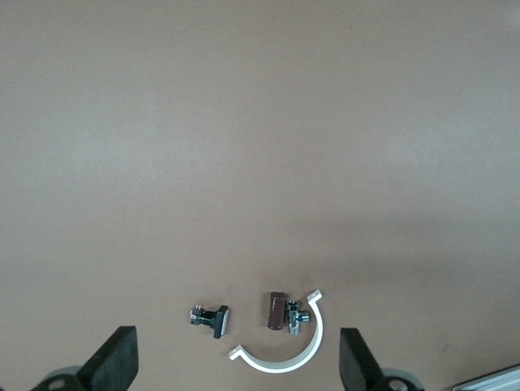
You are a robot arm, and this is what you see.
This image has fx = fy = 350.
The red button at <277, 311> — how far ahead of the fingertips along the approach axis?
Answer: Measured along the approach axis, the fingertips are short of the red button at <277, 311> by 42.4 cm.
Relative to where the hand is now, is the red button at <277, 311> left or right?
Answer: The side of the gripper that the red button at <277, 311> is on is the right.
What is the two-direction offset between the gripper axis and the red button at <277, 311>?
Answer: The alignment correction needed for the red button at <277, 311> in the gripper's own frame is 3.9 cm to the right and 13.9 cm down.
